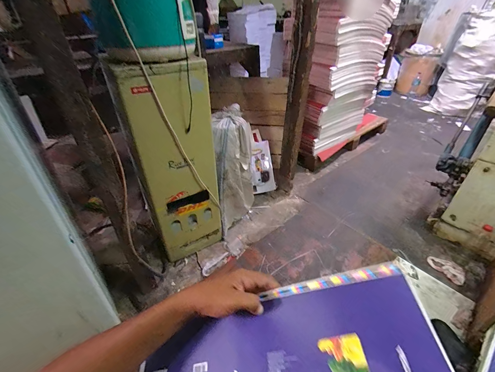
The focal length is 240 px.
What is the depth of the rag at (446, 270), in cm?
109.7
